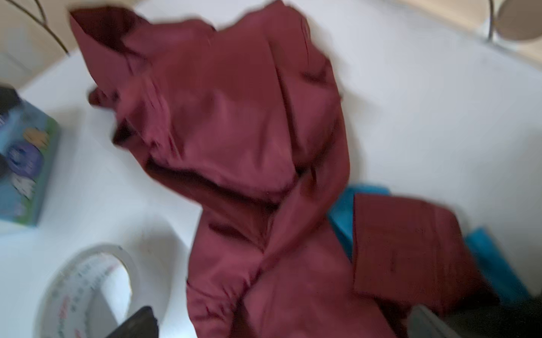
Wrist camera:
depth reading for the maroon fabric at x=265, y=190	23.5 cm
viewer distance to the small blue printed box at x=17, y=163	29.8 cm
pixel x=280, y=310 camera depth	21.4 cm
